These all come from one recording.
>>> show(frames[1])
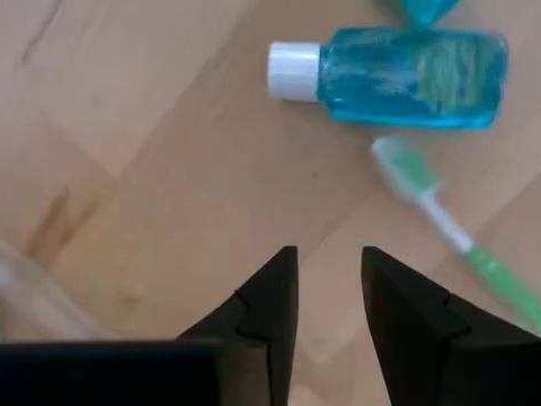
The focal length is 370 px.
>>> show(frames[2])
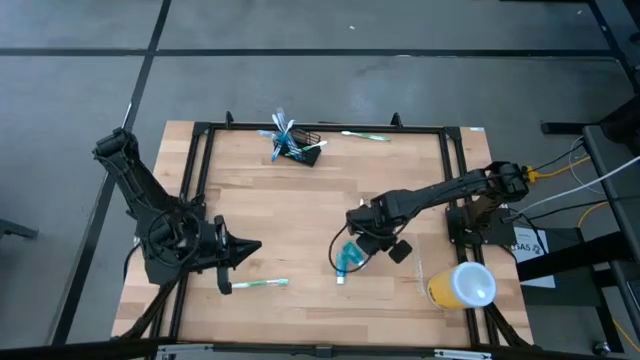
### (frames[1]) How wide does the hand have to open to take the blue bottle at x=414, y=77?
4 centimetres

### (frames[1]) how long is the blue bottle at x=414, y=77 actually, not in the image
9 centimetres

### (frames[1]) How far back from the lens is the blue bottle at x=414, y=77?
13 centimetres

